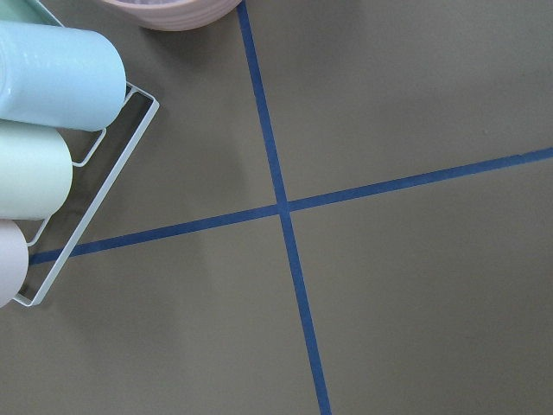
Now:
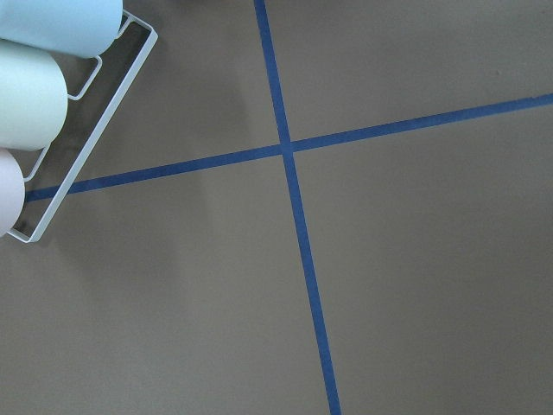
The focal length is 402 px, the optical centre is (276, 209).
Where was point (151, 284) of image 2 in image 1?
[150, 345]
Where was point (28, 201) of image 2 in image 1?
[31, 263]
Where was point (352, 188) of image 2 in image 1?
[348, 246]
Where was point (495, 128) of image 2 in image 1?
[485, 185]
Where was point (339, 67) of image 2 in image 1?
[331, 130]
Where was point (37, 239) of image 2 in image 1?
[38, 302]
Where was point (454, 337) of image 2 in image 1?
[457, 396]
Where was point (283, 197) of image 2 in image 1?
[281, 256]
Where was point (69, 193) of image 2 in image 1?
[71, 256]
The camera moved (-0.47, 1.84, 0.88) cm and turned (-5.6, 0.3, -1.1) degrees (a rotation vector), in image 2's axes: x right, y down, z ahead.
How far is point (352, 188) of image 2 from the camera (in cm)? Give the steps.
In image 1: (348, 246)
Lens distortion: small
With the camera's turn undone = (348, 246) rotated by (5.6, -0.3, 1.1) degrees = (345, 208)
Disparity in y = 208 - 188 = 20 px
Pixels from centre = 208 - 209 = -1 px
Depth = (focal length × move down - pixels from centre × move ahead) / disparity = (402 × 1.84 - (-1) × 0.88) / 20 = (739.68 - (-0.88)) / 20 = 740.56 / 20 = 37.0 cm
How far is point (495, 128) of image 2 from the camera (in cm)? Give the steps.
In image 1: (485, 185)
Lens distortion: small
With the camera's turn undone = (485, 185) rotated by (5.6, -0.3, 1.1) degrees = (485, 149)
Disparity in y = 149 - 128 = 21 px
Pixels from centre = 149 - 209 = -60 px
Depth = (focal length × move down - pixels from centre × move ahead) / disparity = (402 × 1.84 - (-60) × 0.88) / 21 = (739.68 - (-52.8)) / 21 = 792.48 / 21 = 37.7 cm
